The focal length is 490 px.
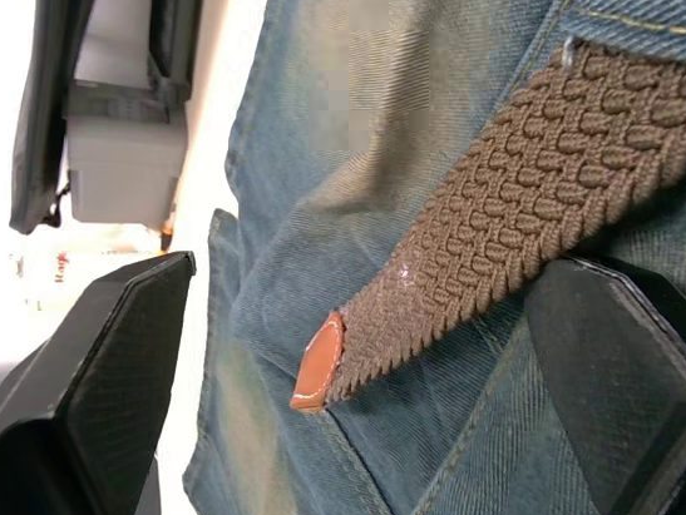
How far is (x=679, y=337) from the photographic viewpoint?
0.061m

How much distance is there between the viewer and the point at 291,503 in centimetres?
21.4

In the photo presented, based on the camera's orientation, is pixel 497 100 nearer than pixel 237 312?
Yes

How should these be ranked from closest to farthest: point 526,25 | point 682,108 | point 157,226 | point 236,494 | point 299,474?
point 682,108 → point 526,25 → point 299,474 → point 236,494 → point 157,226

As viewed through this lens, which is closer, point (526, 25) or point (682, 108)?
point (682, 108)

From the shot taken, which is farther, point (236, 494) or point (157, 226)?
point (157, 226)

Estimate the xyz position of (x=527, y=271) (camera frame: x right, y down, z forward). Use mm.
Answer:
(33, 2, 88)

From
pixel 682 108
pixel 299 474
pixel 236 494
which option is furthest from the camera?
pixel 236 494

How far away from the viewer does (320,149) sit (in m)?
0.192

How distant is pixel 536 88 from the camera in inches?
3.36

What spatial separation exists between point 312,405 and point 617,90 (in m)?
0.112

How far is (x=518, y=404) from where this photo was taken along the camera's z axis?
9.7 centimetres

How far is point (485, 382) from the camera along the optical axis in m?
0.108

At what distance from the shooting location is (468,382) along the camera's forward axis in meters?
0.114

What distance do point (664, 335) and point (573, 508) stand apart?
0.041 metres

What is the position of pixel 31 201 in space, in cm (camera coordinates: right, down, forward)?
(-32.4, -5.9, 50.4)

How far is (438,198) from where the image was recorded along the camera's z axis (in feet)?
0.343

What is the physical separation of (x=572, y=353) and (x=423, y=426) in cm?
5.9

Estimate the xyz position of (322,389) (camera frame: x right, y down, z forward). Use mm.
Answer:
(-6, 37, 140)

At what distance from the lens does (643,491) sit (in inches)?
2.45

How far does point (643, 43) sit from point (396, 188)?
74 mm

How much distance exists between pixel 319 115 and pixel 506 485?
150 mm

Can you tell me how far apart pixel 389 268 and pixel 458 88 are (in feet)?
0.154
